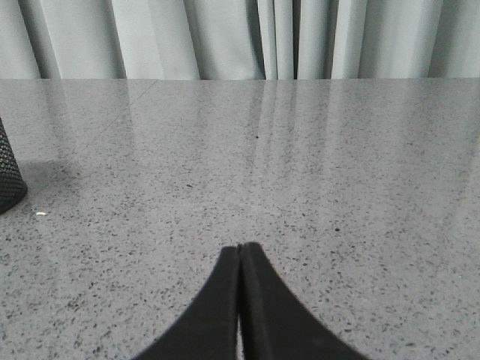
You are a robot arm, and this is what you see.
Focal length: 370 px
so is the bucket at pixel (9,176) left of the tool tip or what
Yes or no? Yes
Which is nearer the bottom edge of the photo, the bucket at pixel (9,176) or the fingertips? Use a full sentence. The fingertips are nearer the bottom of the photo than the bucket at pixel (9,176).
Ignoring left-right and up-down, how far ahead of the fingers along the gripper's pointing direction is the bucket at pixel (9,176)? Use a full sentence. For the fingertips to be even with the bucket at pixel (9,176), the arm must advance 16.5 cm.
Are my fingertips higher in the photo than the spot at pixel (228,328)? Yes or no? Yes.
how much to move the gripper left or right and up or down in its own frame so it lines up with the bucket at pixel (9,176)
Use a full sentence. In the gripper's frame, pointing the fingers straight at the bucket at pixel (9,176) calls for a shift of 17.5 cm to the left and 3.0 cm down.
